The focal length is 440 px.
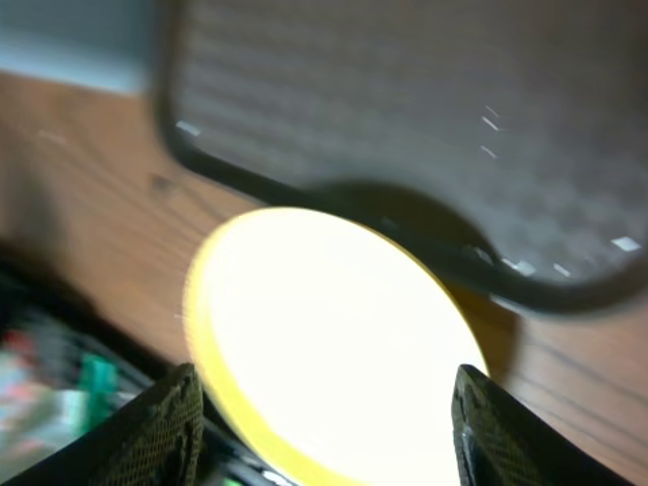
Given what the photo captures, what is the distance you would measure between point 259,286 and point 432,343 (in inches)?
4.24

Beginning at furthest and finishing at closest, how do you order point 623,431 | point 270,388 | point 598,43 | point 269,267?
point 270,388, point 269,267, point 623,431, point 598,43

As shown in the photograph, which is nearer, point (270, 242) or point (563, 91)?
point (563, 91)

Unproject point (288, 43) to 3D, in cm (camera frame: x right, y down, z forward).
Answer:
(-2.0, -11.3, 24.7)

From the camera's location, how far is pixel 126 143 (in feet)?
1.076

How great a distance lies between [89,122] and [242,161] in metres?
0.155

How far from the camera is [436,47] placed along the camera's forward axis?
21.0 centimetres

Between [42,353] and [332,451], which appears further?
[42,353]

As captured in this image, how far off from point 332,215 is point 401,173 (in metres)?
0.047

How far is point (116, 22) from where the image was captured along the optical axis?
0.883ft

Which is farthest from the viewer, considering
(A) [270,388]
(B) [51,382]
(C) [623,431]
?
(B) [51,382]

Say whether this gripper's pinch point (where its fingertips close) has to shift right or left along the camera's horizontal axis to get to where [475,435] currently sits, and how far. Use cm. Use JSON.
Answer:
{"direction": "right", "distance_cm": 3.0}

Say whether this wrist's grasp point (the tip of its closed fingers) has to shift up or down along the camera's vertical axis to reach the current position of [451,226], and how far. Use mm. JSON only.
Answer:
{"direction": "up", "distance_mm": 43}

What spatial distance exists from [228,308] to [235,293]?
0.53 inches

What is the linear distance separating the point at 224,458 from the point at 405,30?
0.995 feet

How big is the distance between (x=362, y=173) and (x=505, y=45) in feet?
0.297

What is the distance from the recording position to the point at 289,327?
272 millimetres

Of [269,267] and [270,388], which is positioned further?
[270,388]

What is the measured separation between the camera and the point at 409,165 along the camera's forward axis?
0.743ft

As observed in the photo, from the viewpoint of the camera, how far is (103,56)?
270mm

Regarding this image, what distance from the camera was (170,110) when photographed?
29.3 centimetres

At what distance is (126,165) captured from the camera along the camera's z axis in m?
0.332

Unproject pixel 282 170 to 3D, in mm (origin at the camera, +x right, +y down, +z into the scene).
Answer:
(-25, -43, 264)

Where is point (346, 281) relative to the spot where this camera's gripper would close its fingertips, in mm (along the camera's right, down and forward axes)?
(13, -13, 148)

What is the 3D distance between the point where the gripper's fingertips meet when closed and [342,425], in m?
0.193

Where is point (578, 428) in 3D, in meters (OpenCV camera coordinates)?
(0.124, 0.091, 0.213)

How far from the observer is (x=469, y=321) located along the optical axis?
0.229 m
